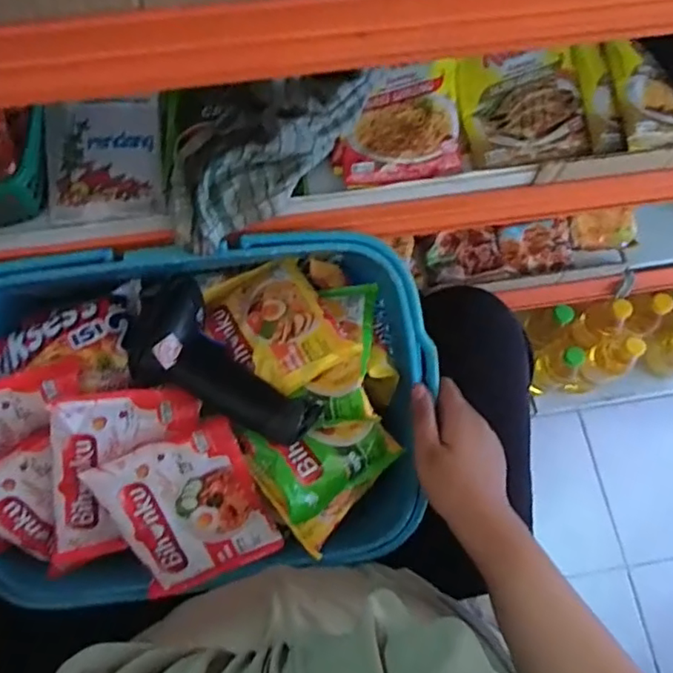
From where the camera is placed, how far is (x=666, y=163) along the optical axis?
482 millimetres

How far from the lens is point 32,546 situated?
0.440 meters

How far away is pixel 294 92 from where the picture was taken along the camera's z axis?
421 mm

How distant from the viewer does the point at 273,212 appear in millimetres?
431

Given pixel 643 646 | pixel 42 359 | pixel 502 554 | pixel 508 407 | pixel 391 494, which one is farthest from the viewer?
pixel 643 646

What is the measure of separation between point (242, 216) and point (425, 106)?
17.0cm

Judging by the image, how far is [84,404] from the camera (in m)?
0.412

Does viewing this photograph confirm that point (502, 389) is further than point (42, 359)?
Yes

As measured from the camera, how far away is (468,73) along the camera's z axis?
1.548ft

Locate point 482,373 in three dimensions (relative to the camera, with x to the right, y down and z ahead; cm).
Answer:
(15.8, 4.0, 62.2)

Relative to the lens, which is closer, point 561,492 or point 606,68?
point 606,68

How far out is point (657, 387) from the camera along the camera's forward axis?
110.7 cm

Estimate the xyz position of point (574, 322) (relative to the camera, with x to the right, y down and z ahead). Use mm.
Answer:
(414, -25, 1007)

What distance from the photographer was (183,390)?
442 mm

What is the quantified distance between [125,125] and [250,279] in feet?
0.538

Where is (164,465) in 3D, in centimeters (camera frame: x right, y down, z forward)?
(-13.1, 9.8, 42.9)

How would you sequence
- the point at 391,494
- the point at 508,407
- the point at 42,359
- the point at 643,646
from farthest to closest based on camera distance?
the point at 643,646 > the point at 508,407 > the point at 391,494 > the point at 42,359

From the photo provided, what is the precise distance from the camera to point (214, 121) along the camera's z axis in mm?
448

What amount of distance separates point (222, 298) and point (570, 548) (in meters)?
0.914

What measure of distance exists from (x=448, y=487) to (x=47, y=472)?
1.005 ft

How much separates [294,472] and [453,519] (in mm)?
126

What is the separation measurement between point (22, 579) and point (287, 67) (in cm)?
44.1

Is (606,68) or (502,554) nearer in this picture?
(502,554)
